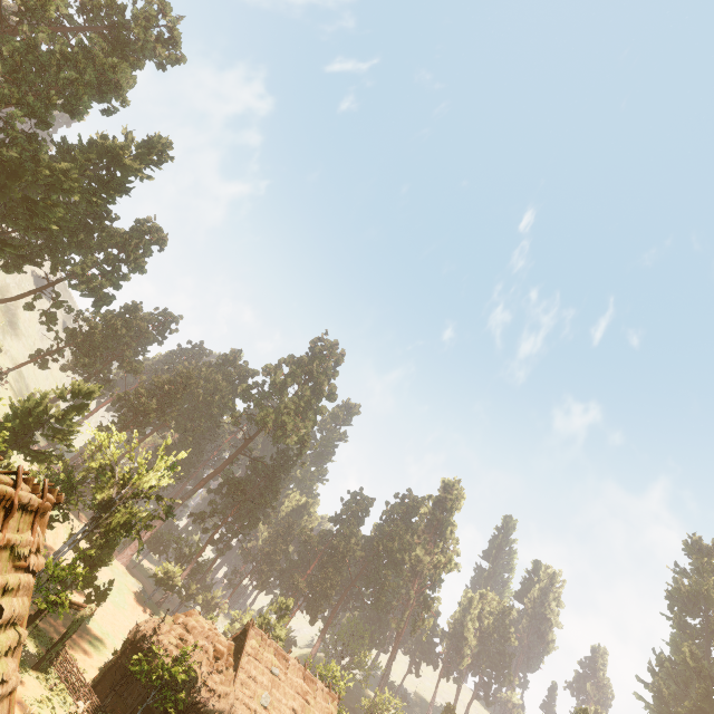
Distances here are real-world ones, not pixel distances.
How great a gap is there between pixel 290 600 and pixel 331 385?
3787cm

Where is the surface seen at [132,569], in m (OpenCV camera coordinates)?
(-38.00, 35.92, 60.34)

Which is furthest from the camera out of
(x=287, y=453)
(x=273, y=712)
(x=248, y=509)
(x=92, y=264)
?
(x=287, y=453)

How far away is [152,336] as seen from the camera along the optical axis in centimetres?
6481

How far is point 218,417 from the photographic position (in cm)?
7294

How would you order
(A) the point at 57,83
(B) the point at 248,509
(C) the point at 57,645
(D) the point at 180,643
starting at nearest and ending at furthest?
(C) the point at 57,645 → (D) the point at 180,643 → (A) the point at 57,83 → (B) the point at 248,509

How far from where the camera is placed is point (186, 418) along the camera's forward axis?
226ft

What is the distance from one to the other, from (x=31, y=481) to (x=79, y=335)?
1938 inches

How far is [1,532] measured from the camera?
10102 mm

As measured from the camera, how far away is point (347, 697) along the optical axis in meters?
72.5

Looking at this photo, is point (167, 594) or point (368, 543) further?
point (368, 543)

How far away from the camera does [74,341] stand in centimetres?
5238

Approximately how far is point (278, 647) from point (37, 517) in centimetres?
3045

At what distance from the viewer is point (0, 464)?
2908 cm

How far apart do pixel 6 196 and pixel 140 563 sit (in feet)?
214

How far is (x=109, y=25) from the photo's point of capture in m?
39.4

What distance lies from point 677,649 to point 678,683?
5094 mm

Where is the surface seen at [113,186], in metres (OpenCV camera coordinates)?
(-27.31, -19.06, 40.00)

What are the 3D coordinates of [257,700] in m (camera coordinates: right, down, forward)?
(-8.02, 27.57, 28.69)

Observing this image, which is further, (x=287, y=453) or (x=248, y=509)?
(x=287, y=453)

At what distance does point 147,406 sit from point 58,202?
28.4 metres

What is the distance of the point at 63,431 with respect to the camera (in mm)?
34281
